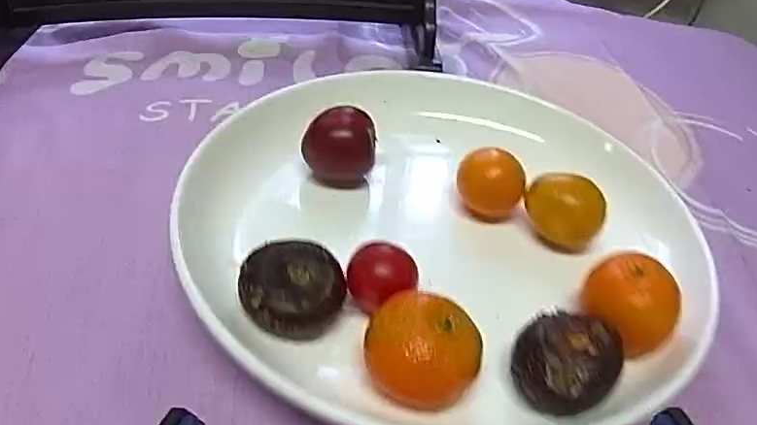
Question: If you cropped inward from the left edge of this photo, which would be cut off first, the mandarin at [424, 349] or the dark brown fruit at [567, 364]?
Answer: the mandarin

Question: If this photo were mirrored left-to-right, would the dark brown fruit at [567, 364] then appear to the right of the mandarin at [424, 349]?
Answer: no

